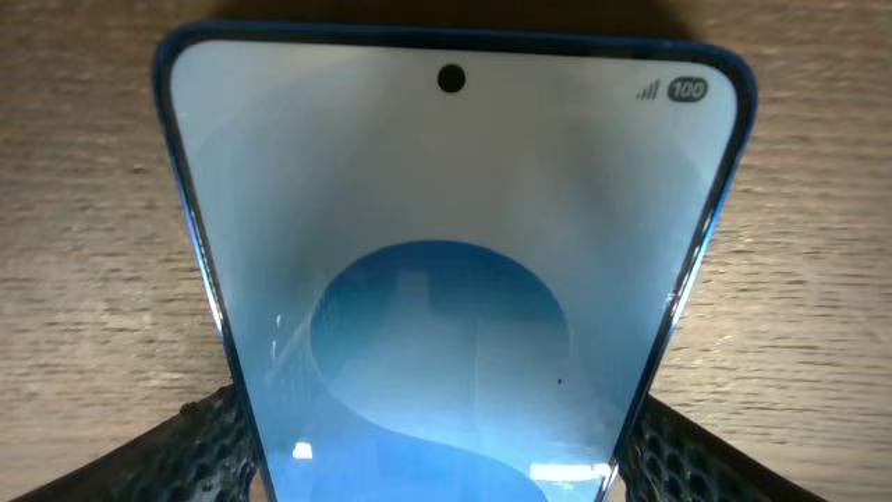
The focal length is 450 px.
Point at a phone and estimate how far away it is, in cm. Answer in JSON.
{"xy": [453, 186], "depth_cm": 6.3}
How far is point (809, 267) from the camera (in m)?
0.078
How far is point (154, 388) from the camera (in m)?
0.097
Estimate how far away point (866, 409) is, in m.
0.095
